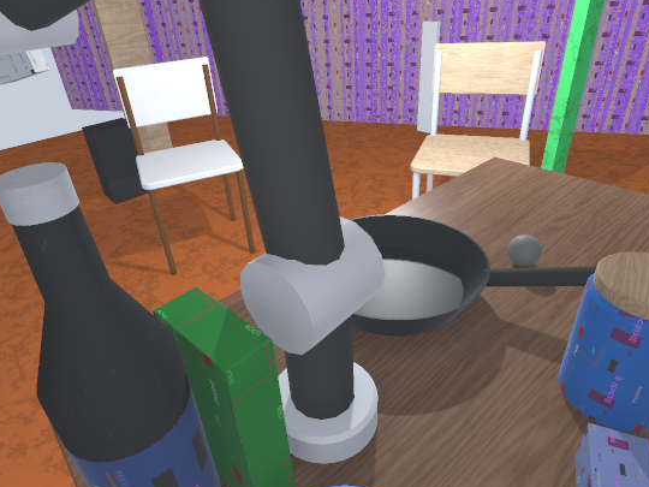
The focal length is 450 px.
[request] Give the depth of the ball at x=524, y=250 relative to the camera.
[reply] 60.1 cm
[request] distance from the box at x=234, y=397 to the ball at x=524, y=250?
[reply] 46.4 cm
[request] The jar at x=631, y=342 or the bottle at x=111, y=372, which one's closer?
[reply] The bottle
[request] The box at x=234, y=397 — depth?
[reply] 27.7 cm
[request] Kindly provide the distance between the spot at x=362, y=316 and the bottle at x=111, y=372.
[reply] 30.7 cm
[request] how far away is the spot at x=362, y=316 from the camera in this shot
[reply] 48.9 cm
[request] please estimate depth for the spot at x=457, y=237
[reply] 62.8 cm
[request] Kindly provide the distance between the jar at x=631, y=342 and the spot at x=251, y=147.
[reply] 32.5 cm
